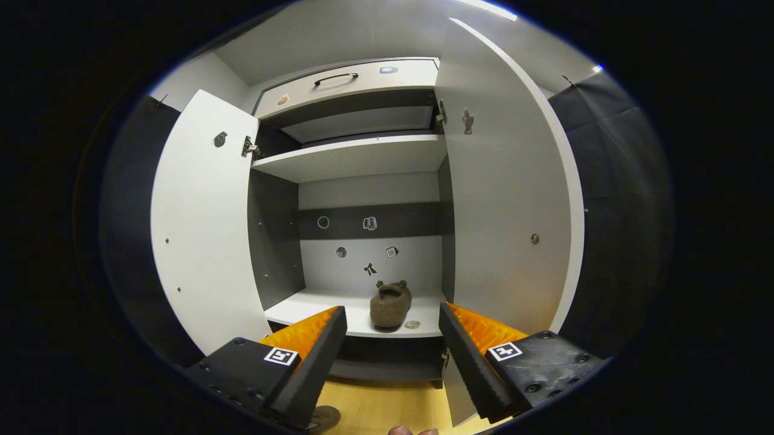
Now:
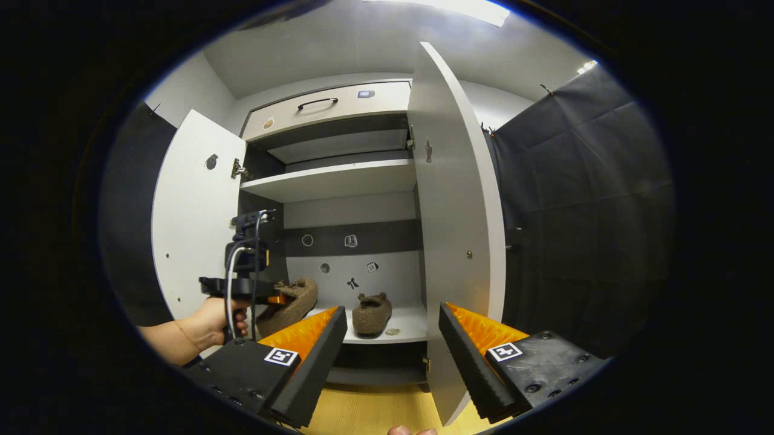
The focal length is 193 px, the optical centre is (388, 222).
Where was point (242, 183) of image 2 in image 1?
[253, 162]
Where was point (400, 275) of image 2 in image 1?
[421, 261]
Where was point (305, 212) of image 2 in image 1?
[321, 192]
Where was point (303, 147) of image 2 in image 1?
[320, 125]
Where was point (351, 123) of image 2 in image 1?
[372, 97]
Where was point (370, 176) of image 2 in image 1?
[394, 152]
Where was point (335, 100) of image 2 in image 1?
[355, 75]
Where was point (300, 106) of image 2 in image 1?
[317, 82]
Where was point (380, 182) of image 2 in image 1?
[404, 160]
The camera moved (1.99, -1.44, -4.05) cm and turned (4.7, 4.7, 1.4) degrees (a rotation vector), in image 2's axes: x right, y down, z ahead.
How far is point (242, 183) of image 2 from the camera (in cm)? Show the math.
Same point in image 1: (253, 162)
Lens distortion: too large to triangulate
Estimated depth ≈ 41.1 cm
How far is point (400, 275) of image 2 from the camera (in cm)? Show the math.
Same point in image 1: (421, 261)
Lens distortion: too large to triangulate
Estimated depth ≈ 64.6 cm
